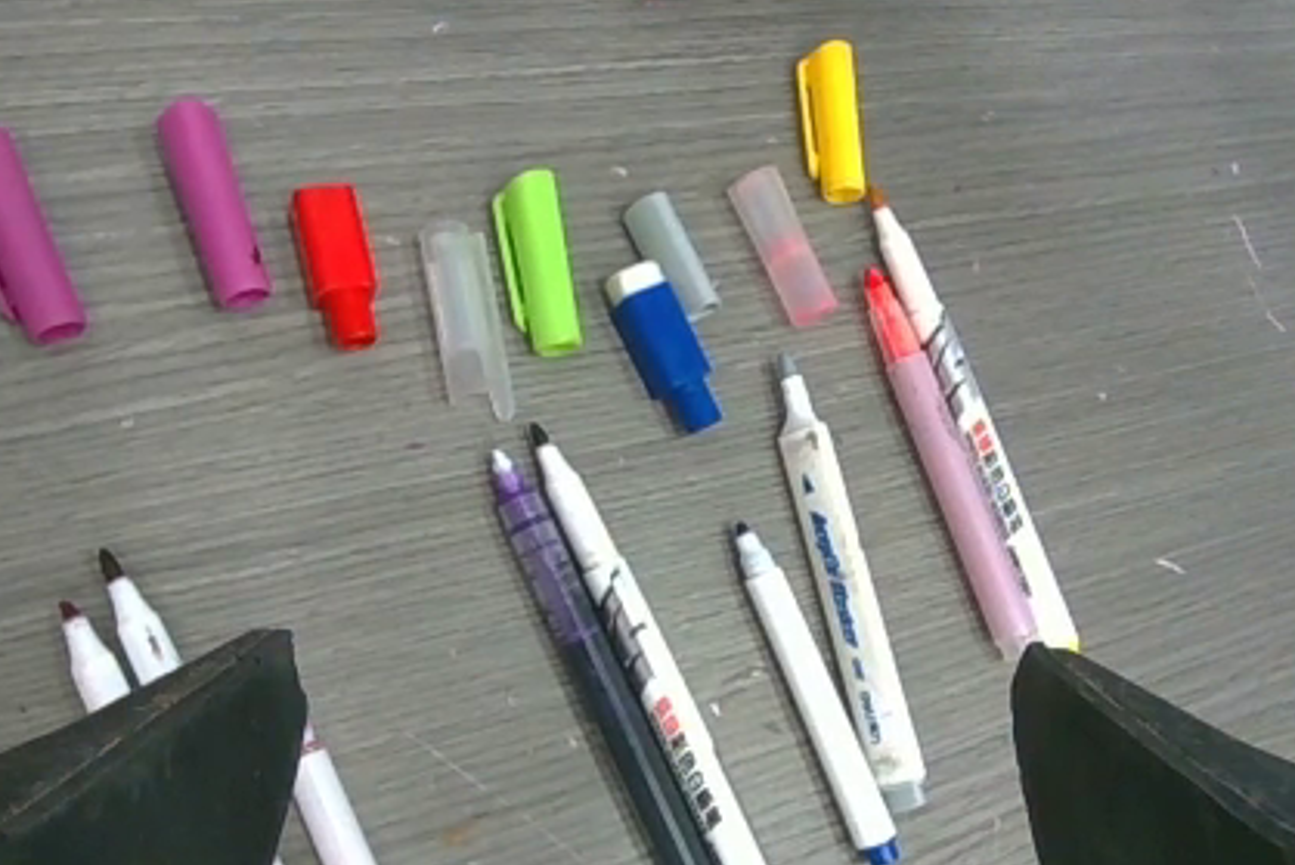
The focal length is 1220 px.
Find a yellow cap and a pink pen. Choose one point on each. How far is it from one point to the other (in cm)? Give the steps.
Yellow cap: at (828, 75), depth: about 31.4 cm
Pink pen: at (992, 572), depth: about 30.2 cm
Offset across the image: about 13.4 cm
Depth offset = 31.4 - 30.2 = 1.2 cm
Straight-line distance = sqrt(offset across the image^2 + depth offset^2) = sqrt(13.4^2 + 1.2^2) = 13.5 cm
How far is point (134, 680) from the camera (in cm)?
23.0
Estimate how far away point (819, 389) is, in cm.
30.4
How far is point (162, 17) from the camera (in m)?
0.261
